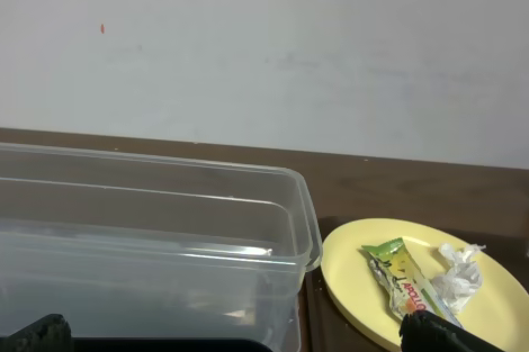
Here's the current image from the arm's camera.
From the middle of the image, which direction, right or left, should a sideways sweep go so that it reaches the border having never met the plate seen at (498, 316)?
left
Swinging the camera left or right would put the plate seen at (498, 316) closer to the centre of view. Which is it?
right
